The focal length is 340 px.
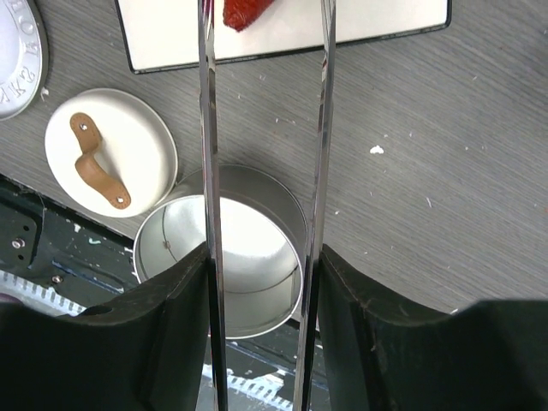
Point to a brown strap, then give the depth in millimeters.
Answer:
(92, 168), 256 millimeters

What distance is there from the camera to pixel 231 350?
1.249 feet

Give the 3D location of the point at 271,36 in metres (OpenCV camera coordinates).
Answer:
(0.002, -0.117, 0.226)

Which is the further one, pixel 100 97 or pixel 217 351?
pixel 100 97

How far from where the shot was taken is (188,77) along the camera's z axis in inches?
10.23

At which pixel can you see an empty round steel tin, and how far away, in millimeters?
(253, 231), 313 millimeters

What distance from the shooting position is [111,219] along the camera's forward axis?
325 millimetres

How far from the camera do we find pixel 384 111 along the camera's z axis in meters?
0.254

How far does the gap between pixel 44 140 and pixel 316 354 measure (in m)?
0.335

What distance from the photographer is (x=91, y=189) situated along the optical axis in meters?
0.283

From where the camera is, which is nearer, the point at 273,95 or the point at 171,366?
the point at 171,366

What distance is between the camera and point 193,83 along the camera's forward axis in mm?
262

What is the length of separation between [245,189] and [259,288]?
0.129 m

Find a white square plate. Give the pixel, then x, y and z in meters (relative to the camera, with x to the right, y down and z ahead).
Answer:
[171, 34], at (-0.067, -0.120, 0.230)

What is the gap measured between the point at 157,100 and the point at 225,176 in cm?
8.4

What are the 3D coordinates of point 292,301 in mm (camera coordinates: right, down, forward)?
(19, 77, 279)

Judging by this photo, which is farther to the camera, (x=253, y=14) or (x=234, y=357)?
(x=234, y=357)

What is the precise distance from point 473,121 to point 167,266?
0.284 m

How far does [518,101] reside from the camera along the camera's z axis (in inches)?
9.48

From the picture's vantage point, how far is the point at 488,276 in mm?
306
